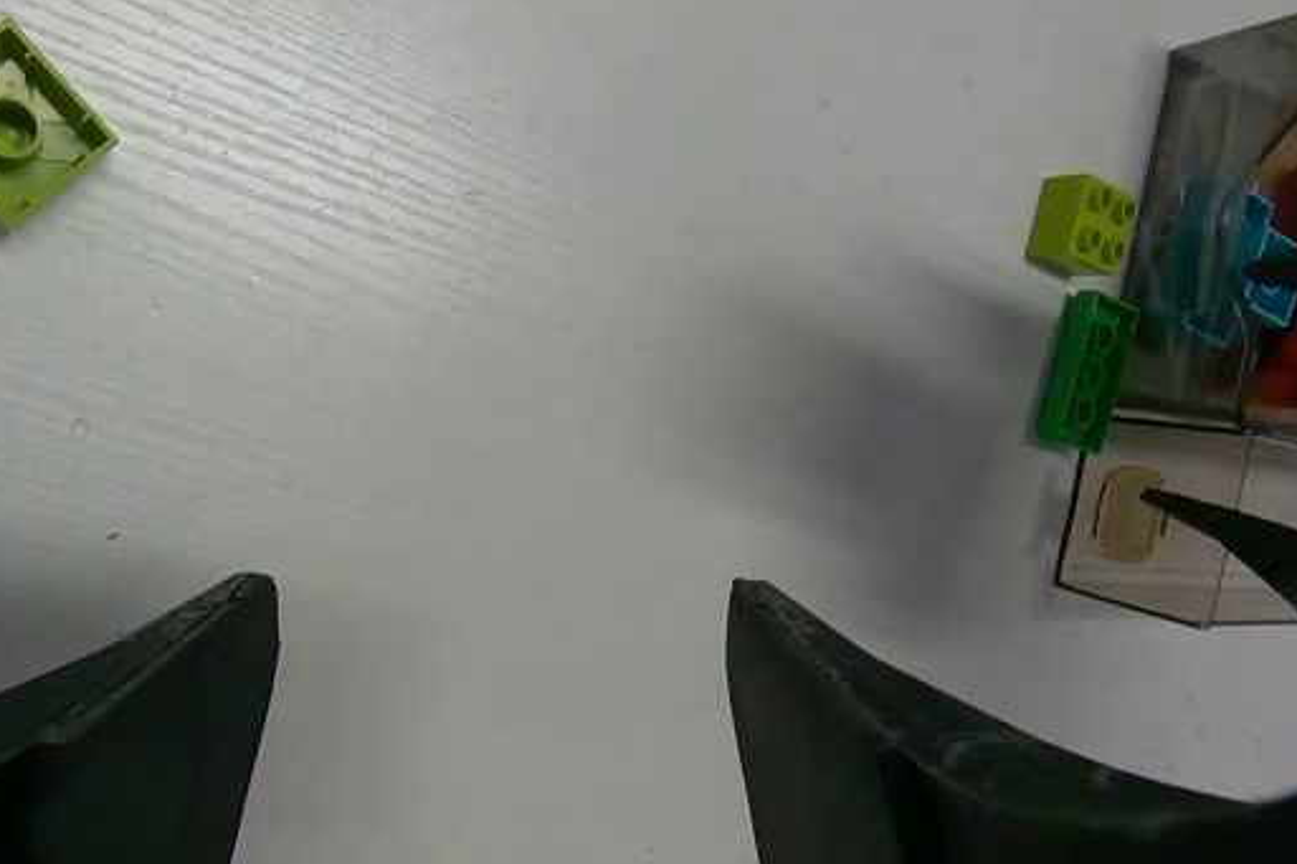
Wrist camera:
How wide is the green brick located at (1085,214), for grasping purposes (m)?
Around 0.039 metres across.

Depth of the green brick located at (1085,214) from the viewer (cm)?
The green brick located at (1085,214) sits about 38.2 centimetres away.

